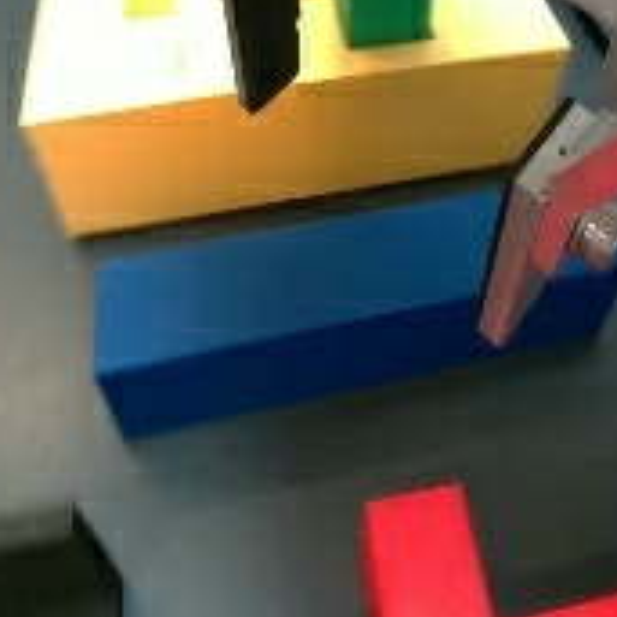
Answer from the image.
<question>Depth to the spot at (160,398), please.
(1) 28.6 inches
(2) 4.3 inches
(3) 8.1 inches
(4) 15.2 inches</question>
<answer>3</answer>
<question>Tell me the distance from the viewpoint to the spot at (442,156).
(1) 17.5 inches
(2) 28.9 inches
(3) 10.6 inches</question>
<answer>3</answer>
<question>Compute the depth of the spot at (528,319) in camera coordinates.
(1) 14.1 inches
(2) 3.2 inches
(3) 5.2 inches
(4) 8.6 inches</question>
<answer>4</answer>
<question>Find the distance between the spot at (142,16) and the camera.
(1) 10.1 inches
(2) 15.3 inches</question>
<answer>1</answer>
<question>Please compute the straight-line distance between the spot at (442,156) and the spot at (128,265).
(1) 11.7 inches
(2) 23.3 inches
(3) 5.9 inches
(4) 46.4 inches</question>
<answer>3</answer>
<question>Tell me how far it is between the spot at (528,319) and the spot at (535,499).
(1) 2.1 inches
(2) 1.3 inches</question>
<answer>1</answer>
